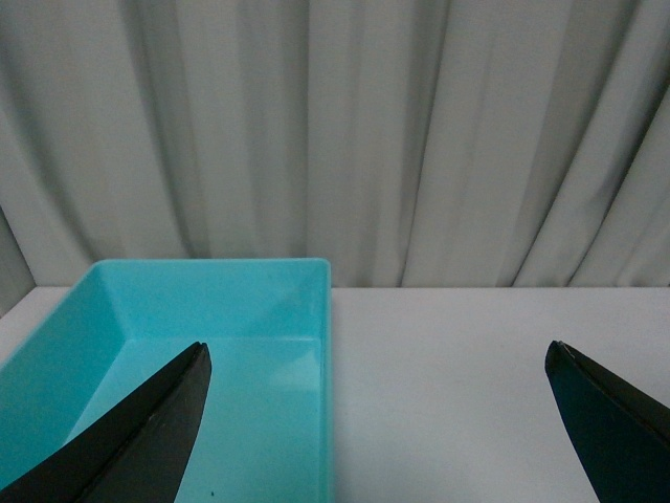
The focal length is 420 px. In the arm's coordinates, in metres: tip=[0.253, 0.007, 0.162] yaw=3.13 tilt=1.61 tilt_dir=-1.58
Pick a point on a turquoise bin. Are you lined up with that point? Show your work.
Turquoise bin: pixel (259, 313)
Going straight down, the gripper lands: below the image
Offset right in the image: about -0.088 m
Offset up in the image: about 0.297 m
Image right, in the arm's axes = (cos(yaw), sin(yaw)) = (cos(3.13), sin(3.13)) = (-1.000, 0.012)
Image up, in the arm's axes = (-sin(yaw), cos(yaw)) = (-0.012, -1.000)
Move = offset right * image right + offset up * image up = -0.088 * (-1.000, 0.012) + 0.297 * (-0.012, -1.000) = (0.084, -0.298) m
New position = tip + move = (0.253, 0.007) + (0.084, -0.298) = (0.337, -0.291) m
Distance to move = sqrt(0.084^2 + (-0.298)^2) = 0.310 m
Lined up (within 0.02 m)? 0.310 >= 0.02, so no
